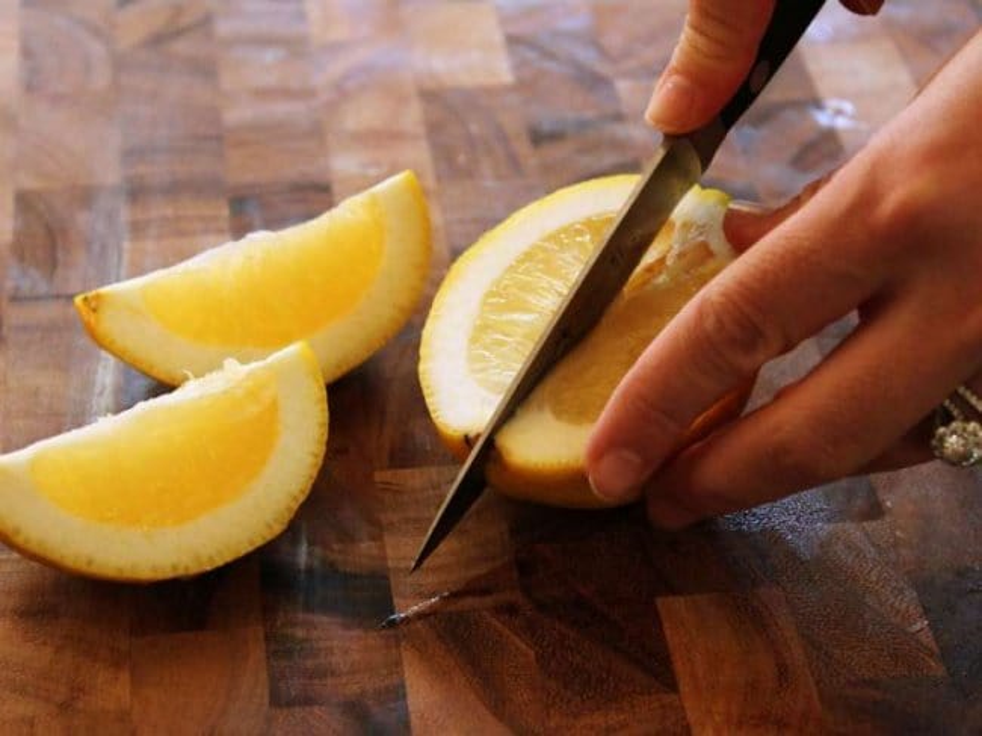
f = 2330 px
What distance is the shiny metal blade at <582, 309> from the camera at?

Roughly 460 millimetres.

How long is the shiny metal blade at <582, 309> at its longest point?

Roughly 105 millimetres at its longest.

